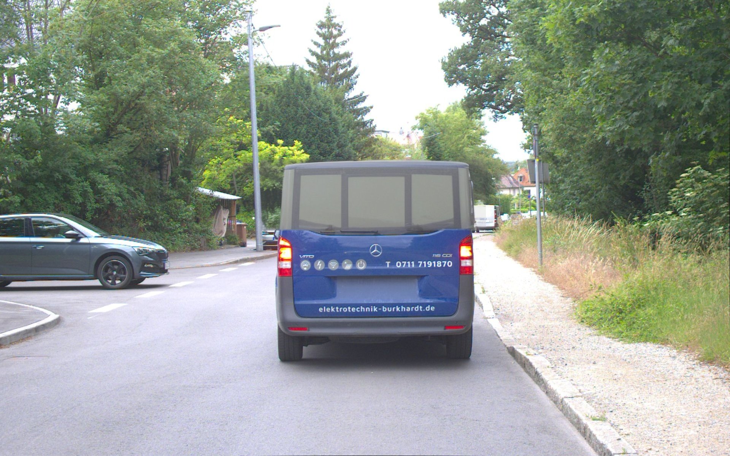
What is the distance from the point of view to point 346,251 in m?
11.6

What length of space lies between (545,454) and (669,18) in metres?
14.0

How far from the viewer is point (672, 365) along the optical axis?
11377mm

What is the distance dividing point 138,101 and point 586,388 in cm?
2890

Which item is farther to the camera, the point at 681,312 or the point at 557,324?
the point at 557,324

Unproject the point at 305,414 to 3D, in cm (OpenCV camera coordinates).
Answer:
(-41, 139, 949)

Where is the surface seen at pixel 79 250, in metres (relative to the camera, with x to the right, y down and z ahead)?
(-5.26, 0.49, 24.18)

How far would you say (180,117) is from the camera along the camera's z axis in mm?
37438

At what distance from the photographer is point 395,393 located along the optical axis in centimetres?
1046

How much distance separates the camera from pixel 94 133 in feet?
123

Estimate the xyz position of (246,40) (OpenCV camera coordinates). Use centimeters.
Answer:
(-388, -608, 4352)

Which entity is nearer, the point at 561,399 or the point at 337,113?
the point at 561,399

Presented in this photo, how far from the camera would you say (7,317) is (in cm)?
1738

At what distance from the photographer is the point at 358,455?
7848 mm

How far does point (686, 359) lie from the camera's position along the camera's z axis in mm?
11857

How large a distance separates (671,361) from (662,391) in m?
1.98

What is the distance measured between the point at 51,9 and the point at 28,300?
16.8m

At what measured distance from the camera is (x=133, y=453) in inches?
316

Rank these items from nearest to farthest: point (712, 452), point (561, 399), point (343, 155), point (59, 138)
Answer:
1. point (712, 452)
2. point (561, 399)
3. point (59, 138)
4. point (343, 155)

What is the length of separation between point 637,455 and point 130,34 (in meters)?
32.4

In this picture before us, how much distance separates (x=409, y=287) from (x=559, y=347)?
2.71 m

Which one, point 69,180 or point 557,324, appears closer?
point 557,324

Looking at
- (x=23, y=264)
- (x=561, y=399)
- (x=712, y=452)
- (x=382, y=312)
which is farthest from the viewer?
(x=23, y=264)
